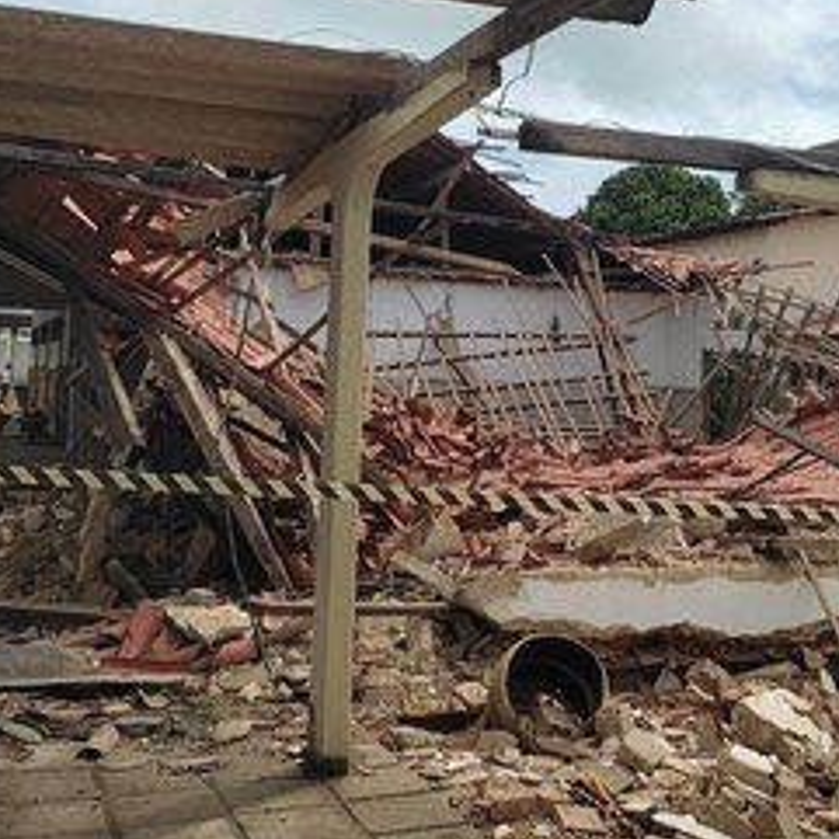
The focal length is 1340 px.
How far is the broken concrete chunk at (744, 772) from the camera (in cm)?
597.7
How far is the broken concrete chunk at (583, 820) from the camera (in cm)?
534.2
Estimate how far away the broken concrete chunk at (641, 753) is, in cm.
624.2
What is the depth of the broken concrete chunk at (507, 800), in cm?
540.2
